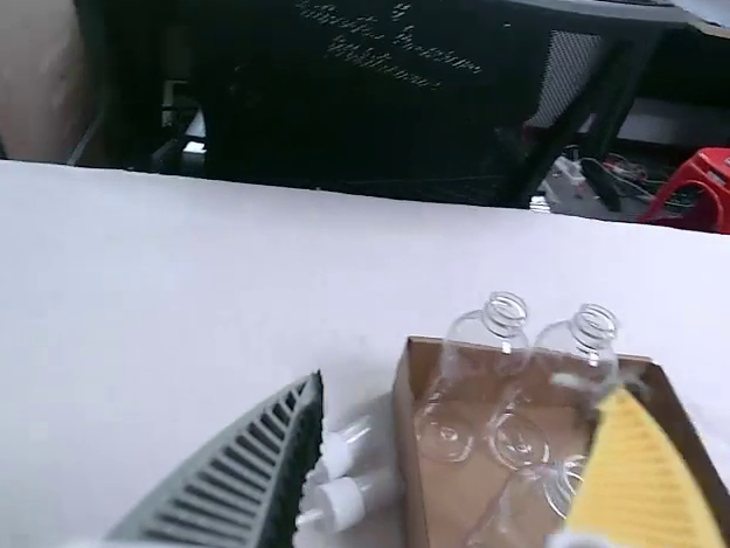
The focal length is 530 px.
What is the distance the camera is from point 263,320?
336 millimetres

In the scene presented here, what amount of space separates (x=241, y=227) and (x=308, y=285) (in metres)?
0.068

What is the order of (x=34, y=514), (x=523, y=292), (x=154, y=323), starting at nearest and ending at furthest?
(x=34, y=514), (x=154, y=323), (x=523, y=292)

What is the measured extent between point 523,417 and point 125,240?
279mm

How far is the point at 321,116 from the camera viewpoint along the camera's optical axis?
490mm

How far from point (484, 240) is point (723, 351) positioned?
0.200 m

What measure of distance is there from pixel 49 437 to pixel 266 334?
0.409 ft

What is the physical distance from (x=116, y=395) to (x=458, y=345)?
0.617ft

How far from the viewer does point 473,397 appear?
0.328m

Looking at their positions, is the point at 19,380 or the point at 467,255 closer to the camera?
the point at 19,380

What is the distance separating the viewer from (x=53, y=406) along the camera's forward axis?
10.84 inches

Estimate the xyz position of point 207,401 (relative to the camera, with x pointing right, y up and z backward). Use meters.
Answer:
(-0.088, -0.071, -0.296)

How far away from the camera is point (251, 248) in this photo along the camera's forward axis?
37.0 centimetres

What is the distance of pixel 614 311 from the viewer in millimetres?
415

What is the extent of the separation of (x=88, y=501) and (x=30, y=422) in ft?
0.173

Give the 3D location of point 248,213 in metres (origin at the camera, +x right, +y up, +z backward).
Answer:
(-0.086, 0.045, -0.389)

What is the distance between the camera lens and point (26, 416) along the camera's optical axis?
26.9 centimetres

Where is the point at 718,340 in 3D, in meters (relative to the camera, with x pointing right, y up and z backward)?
(0.277, -0.052, -0.422)

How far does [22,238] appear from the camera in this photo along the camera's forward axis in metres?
0.333

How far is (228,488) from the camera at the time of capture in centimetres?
8.8

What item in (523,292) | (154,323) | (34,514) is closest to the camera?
(34,514)

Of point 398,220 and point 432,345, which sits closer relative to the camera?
point 432,345

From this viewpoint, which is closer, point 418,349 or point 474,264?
point 418,349
